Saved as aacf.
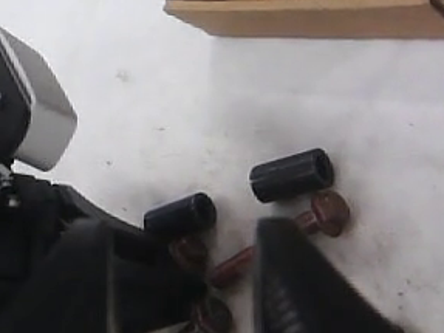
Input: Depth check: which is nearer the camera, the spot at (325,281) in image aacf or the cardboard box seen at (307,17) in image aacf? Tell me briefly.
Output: The spot at (325,281) in image aacf is nearer.
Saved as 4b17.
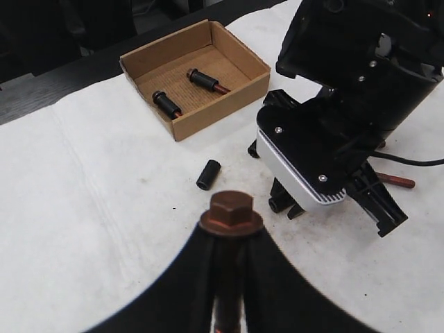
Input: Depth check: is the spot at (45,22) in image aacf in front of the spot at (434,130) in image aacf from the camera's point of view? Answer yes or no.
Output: No.
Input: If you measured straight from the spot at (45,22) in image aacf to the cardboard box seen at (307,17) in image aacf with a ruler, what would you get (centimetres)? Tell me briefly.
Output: approx 25.2 centimeters
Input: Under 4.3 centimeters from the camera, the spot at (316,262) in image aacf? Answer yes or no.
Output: No.
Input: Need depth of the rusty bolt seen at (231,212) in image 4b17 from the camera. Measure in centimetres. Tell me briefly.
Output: 10.5 centimeters, roughly.
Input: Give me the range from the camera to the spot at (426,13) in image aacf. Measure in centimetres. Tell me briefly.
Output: It's about 29.7 centimeters away.
